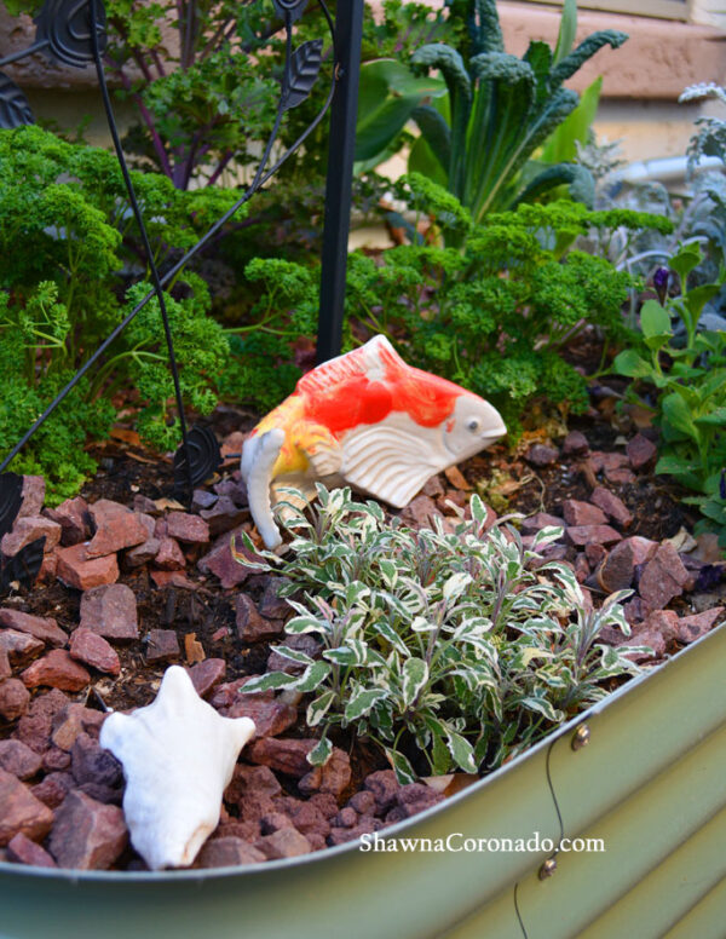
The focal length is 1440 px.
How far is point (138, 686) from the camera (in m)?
1.047
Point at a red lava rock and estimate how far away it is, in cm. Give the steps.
Location: (87, 834)
Endpoints: (55, 823), (125, 845)
Span in the image = √((125 − 55)² + (845 − 823)²) = 73 px
Real span ≈ 4.5 cm
Depth = focal length × real span ÷ span in the image = 1440 × 4.5 ÷ 73 = 88.8 cm
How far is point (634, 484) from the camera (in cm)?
137.0
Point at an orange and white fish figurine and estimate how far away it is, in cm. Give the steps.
Location: (364, 432)
Endpoints: (241, 466), (485, 401)
Span in the image = √((485 − 241)² + (466 − 401)²) = 253 px
Real span ≈ 21.1 cm
Depth = focal length × real span ÷ span in the image = 1440 × 21.1 ÷ 253 = 120.1 cm
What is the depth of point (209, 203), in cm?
127.3
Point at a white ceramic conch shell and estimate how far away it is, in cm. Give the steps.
Location: (173, 770)
Endpoints: (166, 867), (183, 670)
Span in the image = √((183 − 166)² + (867 − 670)²) = 198 px
Real span ≈ 12.3 cm
Depth = focal length × real span ÷ span in the image = 1440 × 12.3 ÷ 198 = 89.5 cm
